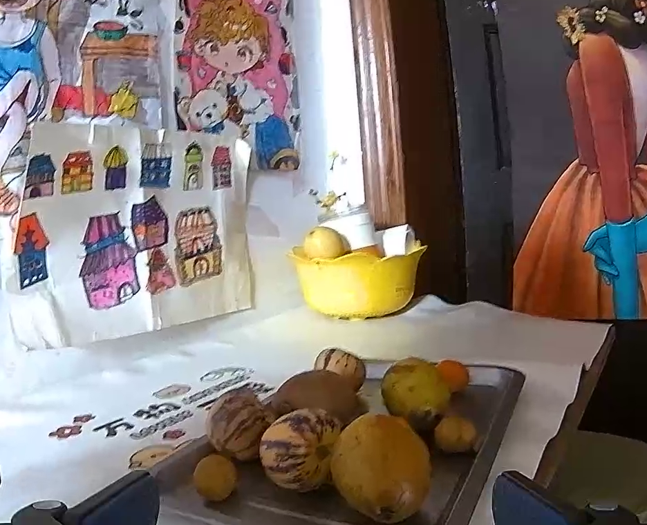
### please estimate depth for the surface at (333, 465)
258 mm

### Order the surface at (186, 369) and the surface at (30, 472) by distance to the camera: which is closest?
the surface at (30, 472)

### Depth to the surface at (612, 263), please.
977 mm

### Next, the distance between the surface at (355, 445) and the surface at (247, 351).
382 mm

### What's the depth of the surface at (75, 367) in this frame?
534 mm

